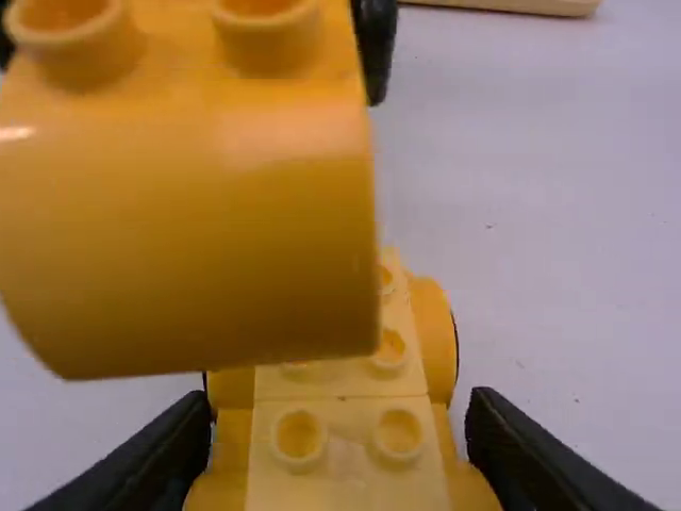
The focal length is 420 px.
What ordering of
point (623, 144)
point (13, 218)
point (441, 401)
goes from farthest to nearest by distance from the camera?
point (623, 144) → point (441, 401) → point (13, 218)

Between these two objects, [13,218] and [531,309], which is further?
[531,309]

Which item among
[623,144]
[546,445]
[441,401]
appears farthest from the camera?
[623,144]

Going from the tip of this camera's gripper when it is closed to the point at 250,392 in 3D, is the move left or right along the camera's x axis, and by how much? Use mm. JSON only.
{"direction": "left", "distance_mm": 20}

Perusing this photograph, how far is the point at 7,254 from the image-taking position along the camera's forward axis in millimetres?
32

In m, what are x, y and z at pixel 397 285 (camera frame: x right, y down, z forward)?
(0.012, 0.006, 0.093)

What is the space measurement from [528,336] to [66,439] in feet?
0.437

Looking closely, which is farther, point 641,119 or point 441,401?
point 641,119

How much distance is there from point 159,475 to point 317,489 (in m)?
0.026

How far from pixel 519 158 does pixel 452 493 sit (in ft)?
0.563

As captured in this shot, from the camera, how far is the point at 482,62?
274 mm

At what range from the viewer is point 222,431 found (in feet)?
0.276

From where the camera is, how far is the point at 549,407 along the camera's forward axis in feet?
0.385

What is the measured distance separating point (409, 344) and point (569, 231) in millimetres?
120

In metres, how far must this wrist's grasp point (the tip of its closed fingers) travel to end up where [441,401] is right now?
0.022

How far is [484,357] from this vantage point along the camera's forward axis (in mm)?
127

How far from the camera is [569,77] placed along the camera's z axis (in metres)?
0.269

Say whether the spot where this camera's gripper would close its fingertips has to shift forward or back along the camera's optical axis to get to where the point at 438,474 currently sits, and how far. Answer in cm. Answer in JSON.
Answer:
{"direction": "back", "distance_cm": 2.7}

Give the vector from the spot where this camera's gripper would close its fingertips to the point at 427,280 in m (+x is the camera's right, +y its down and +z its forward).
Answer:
(0.020, -0.030, 0.007)

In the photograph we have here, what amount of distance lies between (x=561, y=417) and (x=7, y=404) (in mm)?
148

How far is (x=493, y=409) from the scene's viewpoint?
8.0 cm

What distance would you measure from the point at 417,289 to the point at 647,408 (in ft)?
0.269

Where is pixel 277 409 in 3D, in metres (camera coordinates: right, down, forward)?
(-0.011, 0.026, 0.074)

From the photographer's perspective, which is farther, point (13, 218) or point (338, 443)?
point (338, 443)

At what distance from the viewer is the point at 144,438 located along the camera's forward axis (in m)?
0.069

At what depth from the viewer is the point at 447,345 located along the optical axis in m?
0.091

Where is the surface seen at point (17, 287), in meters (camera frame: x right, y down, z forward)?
(-0.026, 0.002, 0.033)
